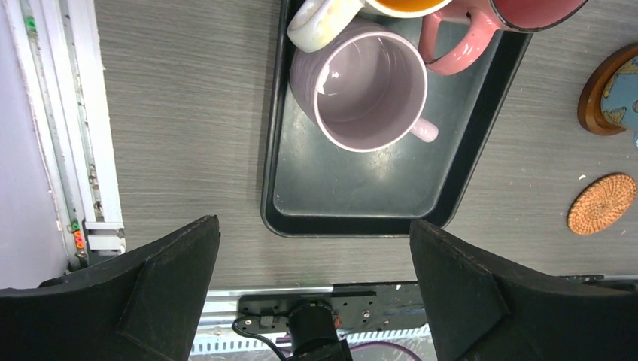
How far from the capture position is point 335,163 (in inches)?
14.35

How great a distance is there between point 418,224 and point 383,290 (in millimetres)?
383

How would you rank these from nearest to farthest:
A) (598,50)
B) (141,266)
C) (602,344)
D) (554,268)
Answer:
1. (602,344)
2. (141,266)
3. (598,50)
4. (554,268)

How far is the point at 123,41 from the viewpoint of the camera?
0.878 feet

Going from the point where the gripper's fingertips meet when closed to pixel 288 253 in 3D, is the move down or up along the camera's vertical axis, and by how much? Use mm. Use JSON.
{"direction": "down", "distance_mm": 73}

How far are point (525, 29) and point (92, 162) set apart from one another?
0.39m

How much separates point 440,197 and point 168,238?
0.37 m

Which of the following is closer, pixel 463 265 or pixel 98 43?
pixel 463 265

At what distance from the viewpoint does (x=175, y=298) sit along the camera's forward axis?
0.339 ft

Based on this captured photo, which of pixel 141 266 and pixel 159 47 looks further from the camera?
pixel 159 47

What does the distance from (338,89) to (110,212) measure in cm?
28.2

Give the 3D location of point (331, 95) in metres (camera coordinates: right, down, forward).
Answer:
(0.012, -0.087, 0.323)

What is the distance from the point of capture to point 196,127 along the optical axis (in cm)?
31.4

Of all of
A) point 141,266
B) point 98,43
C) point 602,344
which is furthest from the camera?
point 98,43

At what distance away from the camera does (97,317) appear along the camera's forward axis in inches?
2.65

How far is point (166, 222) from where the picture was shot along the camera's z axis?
36.0cm

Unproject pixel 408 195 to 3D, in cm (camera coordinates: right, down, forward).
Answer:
(11.3, 1.6, 40.8)

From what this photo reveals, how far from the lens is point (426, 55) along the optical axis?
252 millimetres

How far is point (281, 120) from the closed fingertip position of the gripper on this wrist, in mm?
195

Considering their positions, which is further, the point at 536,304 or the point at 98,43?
the point at 98,43

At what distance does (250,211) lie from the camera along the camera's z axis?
1.229 feet

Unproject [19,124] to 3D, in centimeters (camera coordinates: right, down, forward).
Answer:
(-28.9, -5.6, 31.0)

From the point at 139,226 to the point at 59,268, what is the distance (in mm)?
142

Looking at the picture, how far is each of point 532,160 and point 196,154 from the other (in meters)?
0.41

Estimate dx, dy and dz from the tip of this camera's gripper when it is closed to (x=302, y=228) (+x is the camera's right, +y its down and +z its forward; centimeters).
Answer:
(-1.7, 3.5, 23.1)

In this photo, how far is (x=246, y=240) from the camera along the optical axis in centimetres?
39.4

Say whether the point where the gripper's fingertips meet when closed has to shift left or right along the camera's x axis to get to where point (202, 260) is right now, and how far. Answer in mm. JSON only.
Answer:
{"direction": "left", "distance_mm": 43}
